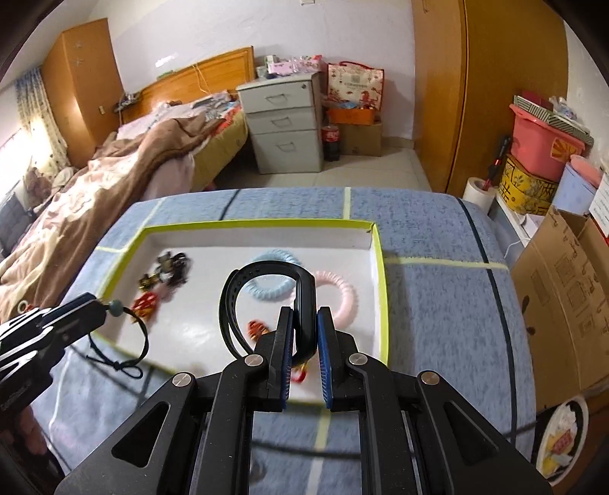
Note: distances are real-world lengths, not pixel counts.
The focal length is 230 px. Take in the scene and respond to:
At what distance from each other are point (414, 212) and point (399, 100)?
1.470m

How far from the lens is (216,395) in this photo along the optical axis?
2.32 inches

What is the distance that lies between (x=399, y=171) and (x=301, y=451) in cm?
141.8

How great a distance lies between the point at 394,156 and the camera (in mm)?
1376

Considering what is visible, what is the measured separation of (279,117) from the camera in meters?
1.066

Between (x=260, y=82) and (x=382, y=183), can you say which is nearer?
(x=260, y=82)

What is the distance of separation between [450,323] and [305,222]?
157 millimetres

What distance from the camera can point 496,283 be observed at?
170 millimetres

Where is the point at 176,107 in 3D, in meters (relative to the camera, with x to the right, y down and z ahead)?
(-0.899, -1.055, 1.234)

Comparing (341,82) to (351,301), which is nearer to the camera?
(351,301)

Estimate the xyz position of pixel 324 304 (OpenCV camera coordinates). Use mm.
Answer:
(18, 39, 187)

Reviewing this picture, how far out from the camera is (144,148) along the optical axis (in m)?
0.649

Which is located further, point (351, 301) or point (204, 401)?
point (351, 301)

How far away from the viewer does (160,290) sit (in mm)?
206

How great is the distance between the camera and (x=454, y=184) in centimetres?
79.7

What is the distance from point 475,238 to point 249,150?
136.3cm

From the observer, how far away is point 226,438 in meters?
0.044
